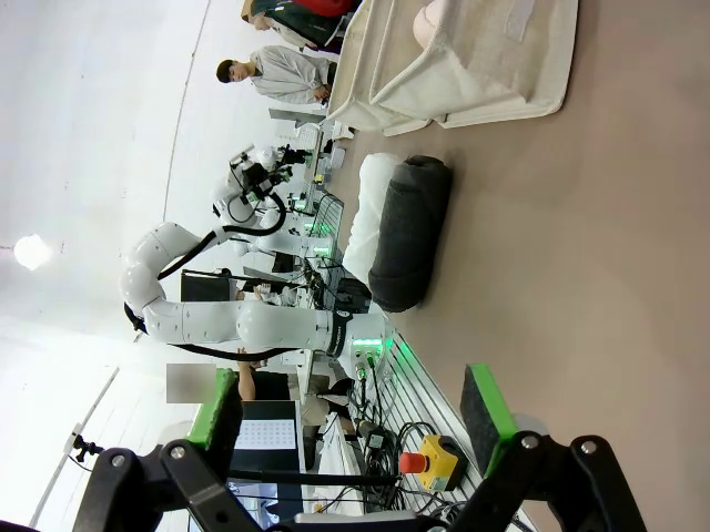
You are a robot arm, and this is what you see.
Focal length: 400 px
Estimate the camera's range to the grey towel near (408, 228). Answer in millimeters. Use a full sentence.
The estimated depth of the grey towel near (408, 228) from the camera is 505 millimeters.

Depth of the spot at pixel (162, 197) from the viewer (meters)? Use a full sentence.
The camera sees the spot at pixel (162, 197) at a depth of 3.879 meters.

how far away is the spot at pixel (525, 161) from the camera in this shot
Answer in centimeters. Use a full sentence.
From where the picture was taken, the spot at pixel (525, 161) is about 35.9 centimeters away.

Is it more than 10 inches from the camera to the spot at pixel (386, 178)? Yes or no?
Yes.

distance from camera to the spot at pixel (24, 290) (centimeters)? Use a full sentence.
The range from the camera to the spot at pixel (24, 290) is 360.5 centimeters.

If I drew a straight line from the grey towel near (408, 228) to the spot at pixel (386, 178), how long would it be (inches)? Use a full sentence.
The spot at pixel (386, 178) lies at a distance from the grey towel near (408, 228) of about 6.4 inches.

